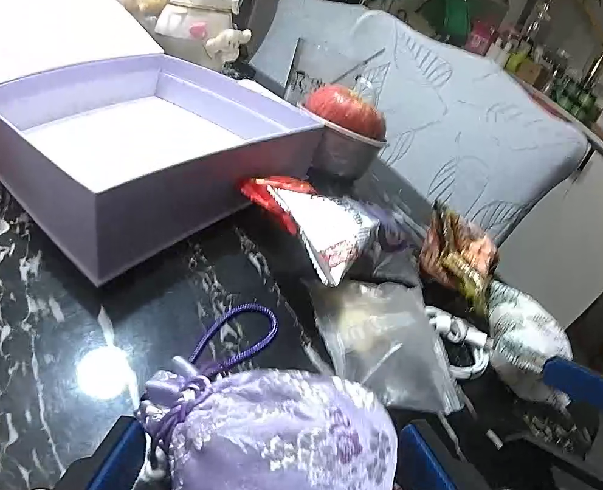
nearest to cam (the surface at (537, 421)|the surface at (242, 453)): The surface at (242, 453).
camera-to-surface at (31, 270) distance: 16.9 centimetres.
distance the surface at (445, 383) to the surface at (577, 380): 8.4 centimetres.
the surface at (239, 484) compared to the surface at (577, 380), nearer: The surface at (239, 484).
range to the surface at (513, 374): 22.1 centimetres.
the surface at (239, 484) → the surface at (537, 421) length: 25.0 centimetres.
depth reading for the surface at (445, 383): 16.7 centimetres.
